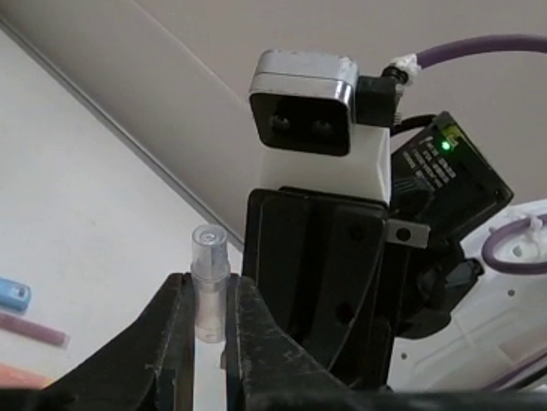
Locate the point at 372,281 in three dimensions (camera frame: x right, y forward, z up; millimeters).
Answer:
(42, 252, -32)

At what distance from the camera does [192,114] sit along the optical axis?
2.933 ft

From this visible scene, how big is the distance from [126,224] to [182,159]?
212 mm

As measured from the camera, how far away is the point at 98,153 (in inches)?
31.58

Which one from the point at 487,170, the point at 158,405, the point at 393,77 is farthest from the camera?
the point at 487,170

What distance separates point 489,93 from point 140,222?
1.579 feet

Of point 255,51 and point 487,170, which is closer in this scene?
point 487,170

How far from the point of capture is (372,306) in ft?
0.836

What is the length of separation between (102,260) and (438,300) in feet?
1.403

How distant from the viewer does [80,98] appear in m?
0.870

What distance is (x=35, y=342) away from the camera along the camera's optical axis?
0.540m

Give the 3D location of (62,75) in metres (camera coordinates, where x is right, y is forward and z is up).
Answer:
(-0.323, 0.880, 0.198)

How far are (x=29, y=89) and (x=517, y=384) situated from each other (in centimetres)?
83.0

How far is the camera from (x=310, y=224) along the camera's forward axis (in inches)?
9.71

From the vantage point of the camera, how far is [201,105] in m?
0.884

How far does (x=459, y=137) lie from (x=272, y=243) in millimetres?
127

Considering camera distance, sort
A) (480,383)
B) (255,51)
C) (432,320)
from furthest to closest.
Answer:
(480,383) > (255,51) > (432,320)

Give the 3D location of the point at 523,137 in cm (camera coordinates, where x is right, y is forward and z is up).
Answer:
(32.4, 78.1, 8.8)

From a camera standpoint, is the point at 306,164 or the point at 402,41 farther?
the point at 402,41

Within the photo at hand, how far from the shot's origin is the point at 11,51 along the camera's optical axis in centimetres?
82.9

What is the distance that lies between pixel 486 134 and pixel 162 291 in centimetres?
74.2

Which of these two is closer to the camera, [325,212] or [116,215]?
[325,212]

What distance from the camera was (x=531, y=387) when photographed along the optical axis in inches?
34.93
